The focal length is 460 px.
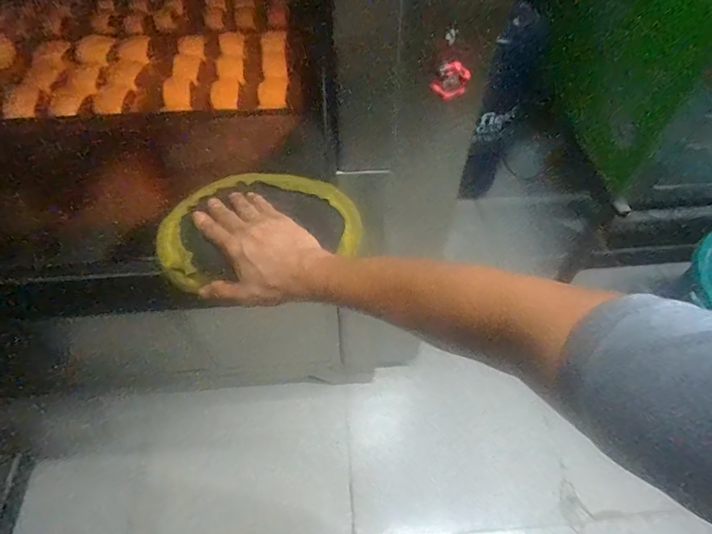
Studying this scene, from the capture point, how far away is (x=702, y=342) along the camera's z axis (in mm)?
204

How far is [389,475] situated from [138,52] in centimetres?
125.6

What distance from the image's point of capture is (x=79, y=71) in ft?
3.386

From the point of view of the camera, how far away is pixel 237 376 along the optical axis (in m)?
1.423

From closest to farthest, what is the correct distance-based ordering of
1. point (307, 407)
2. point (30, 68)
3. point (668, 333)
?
1. point (668, 333)
2. point (30, 68)
3. point (307, 407)

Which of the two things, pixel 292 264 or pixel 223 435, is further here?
pixel 223 435

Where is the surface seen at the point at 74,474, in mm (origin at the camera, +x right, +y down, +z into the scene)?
(-759, 560, 1241)

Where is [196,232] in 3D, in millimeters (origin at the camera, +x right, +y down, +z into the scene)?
(-178, -38, 514)

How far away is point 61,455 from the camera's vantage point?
48.97 inches

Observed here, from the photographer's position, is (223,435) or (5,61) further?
(223,435)

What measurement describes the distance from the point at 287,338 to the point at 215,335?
0.219 meters

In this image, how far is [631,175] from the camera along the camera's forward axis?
51.2 centimetres

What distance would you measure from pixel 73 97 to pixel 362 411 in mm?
1058

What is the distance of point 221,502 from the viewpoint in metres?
1.241

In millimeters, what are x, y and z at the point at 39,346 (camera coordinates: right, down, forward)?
(-854, 214, 1241)

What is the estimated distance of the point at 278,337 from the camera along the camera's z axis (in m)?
1.374

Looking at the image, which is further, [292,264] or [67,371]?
[67,371]

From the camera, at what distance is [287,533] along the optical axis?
119.4 centimetres

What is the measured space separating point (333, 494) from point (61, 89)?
1.182m

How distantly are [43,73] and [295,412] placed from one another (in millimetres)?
1059

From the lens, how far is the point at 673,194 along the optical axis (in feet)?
1.547

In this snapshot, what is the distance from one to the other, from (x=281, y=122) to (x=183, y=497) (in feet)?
3.519

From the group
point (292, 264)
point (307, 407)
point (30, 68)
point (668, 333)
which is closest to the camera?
point (668, 333)
